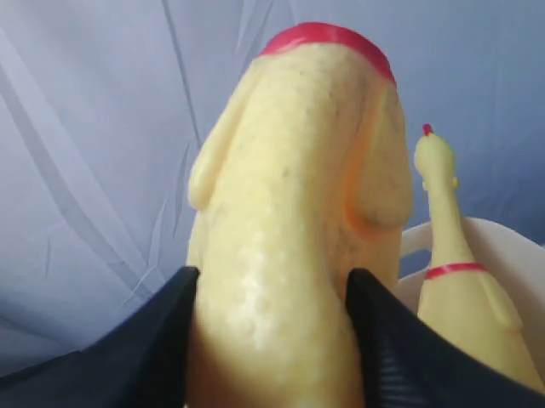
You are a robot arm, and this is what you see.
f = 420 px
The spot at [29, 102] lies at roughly 42.5 cm from the camera.
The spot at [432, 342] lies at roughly 8.0 cm from the camera.
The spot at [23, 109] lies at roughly 42.7 cm from the camera.
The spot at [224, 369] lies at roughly 8.4 cm from the camera.
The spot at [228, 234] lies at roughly 9.8 cm from the camera.
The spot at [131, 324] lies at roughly 8.4 cm from the camera.
